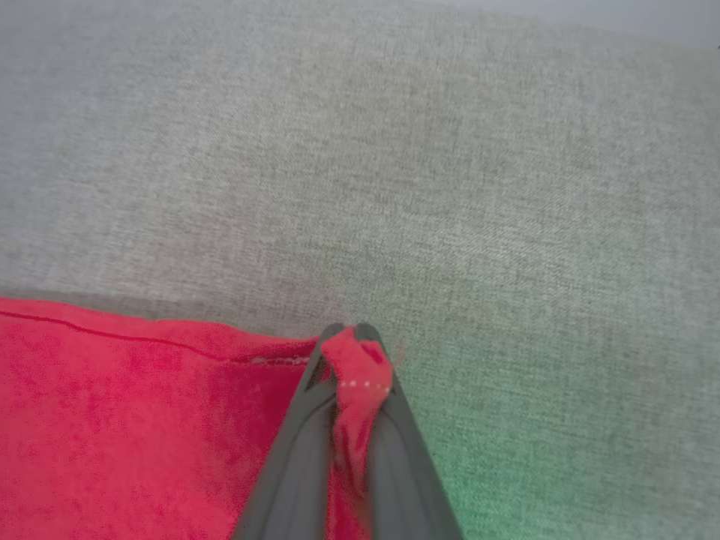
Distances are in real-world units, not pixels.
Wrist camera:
Query: Quick check: how far is the point at (472, 376) from the point at (177, 221)?
Result: Roughly 10.9 cm
Query: Any idea how far the point at (43, 427) is from the point at (365, 253)?
Result: Roughly 10.7 cm
Query: Camera-to-point at (562, 192) range?
Result: Roughly 13.1 cm
Query: What depth would a depth sensor at the camera report for the point at (177, 221)?
Result: Roughly 12.4 cm
Query: Not the pixel distance, the real one: how far is the point at (562, 192) from the point at (580, 112)?
Result: Roughly 3.6 cm
Query: Let me know the depth of the point at (472, 376).
Result: Roughly 11.4 cm
Query: does the camera sit more than 7 cm from the point at (580, 112)
Answer yes or no.
Result: Yes
